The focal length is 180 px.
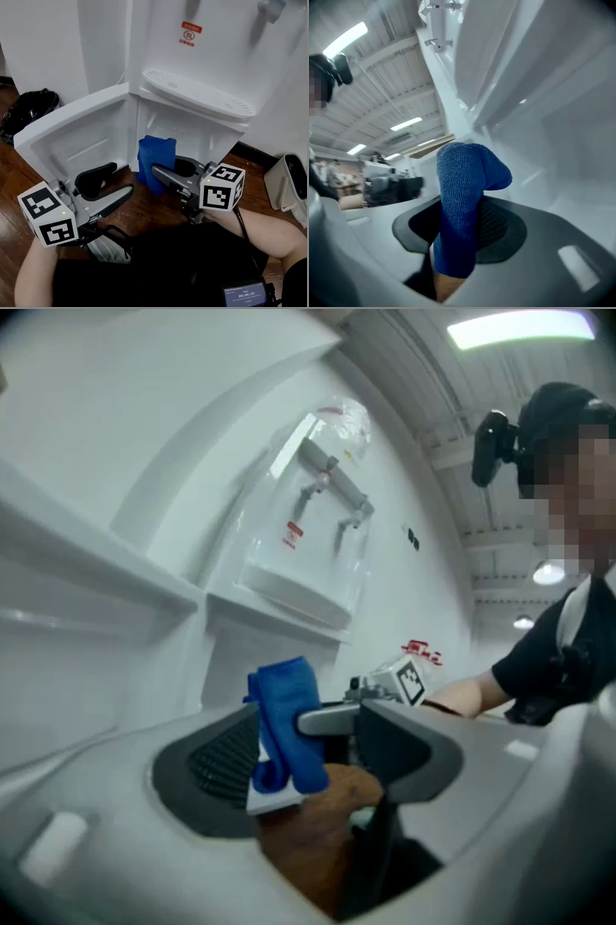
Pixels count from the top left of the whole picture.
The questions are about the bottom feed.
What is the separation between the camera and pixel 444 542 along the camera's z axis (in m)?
1.80

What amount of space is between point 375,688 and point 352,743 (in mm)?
79

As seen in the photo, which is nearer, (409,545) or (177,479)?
(177,479)

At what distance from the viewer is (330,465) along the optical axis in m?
0.28

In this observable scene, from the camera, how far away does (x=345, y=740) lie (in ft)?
0.69

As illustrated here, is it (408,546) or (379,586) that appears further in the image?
(408,546)

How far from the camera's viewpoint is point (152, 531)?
32.3cm

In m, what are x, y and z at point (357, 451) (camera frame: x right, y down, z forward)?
(0.159, -0.522, 0.449)

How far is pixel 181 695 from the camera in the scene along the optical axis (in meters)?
0.19

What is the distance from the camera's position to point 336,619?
1.057ft

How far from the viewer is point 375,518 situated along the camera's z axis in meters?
0.42

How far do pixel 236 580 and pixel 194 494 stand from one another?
393mm

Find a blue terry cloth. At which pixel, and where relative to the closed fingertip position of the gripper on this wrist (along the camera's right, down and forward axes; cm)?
(285,719), offset (-2.4, 5.1, 5.9)

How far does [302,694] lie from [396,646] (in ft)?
3.62

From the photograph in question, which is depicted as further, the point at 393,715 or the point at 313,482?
the point at 313,482

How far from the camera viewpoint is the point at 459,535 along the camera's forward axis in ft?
7.74

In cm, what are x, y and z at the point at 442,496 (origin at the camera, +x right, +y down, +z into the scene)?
(181.5, -161.4, 187.0)

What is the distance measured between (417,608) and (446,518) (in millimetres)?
1710
